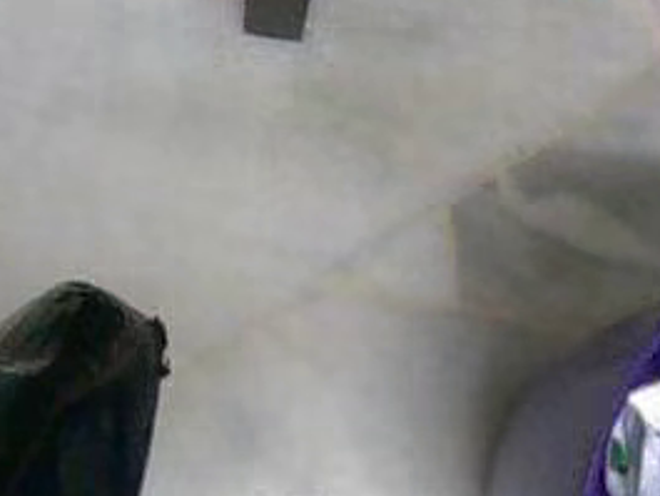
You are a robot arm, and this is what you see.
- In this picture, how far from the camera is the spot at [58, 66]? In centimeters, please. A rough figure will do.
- Estimated at 63 centimeters.
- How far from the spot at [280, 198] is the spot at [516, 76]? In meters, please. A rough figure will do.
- Roughly 0.18 meters.
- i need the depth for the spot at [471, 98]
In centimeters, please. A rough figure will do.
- Looks like 66 centimeters.
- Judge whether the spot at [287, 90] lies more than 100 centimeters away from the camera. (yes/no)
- no
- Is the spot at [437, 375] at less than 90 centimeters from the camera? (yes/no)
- yes
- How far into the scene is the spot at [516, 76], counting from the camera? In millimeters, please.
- It's about 669 millimeters away.
